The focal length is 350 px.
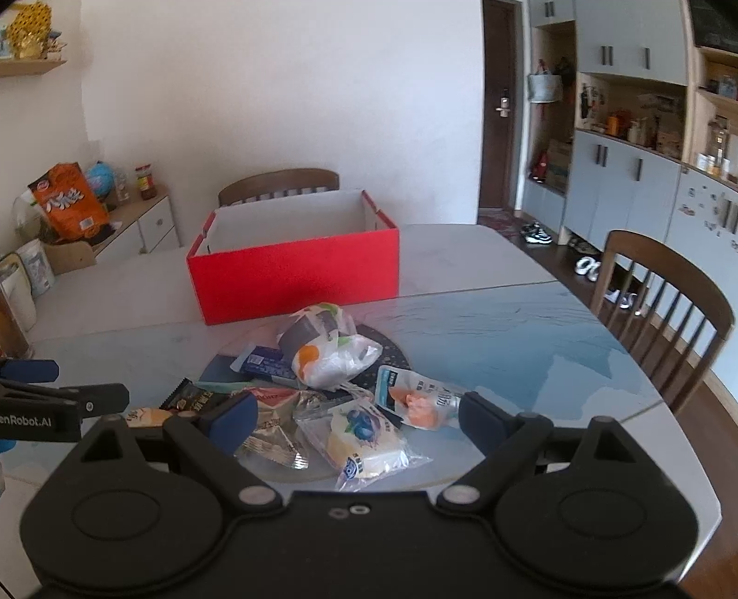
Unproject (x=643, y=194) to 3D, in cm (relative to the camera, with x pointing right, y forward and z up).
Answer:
(162.9, 150.3, 64.8)

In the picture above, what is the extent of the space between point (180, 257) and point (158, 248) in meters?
0.550

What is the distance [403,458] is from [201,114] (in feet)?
4.267

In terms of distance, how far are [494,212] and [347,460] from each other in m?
3.141

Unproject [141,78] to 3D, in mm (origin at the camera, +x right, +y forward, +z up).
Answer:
(-846, 891, 851)

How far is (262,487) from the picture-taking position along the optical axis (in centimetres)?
5.6

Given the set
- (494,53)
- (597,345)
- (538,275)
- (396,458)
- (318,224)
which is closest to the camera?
(396,458)

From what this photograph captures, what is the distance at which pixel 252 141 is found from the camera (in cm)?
113.8

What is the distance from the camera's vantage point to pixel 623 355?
36.7 centimetres

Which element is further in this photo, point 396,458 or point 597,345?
point 597,345

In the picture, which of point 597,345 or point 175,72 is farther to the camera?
point 175,72

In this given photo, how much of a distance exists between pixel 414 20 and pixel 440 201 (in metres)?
0.766

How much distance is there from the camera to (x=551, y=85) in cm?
218.9

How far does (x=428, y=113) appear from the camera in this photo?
3.863 ft

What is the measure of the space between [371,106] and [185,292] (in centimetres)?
98.5

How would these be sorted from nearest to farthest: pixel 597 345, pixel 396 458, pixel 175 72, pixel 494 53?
1. pixel 396 458
2. pixel 597 345
3. pixel 175 72
4. pixel 494 53

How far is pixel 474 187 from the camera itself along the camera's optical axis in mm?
1365

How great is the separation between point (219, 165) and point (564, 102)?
8.806ft

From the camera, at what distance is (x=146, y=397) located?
32.9 centimetres

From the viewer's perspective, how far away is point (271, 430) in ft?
0.860

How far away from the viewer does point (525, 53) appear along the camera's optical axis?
7.049 feet

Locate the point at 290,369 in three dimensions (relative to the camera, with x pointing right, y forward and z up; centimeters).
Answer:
(-8.2, 35.3, -7.3)

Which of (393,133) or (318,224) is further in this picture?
(393,133)
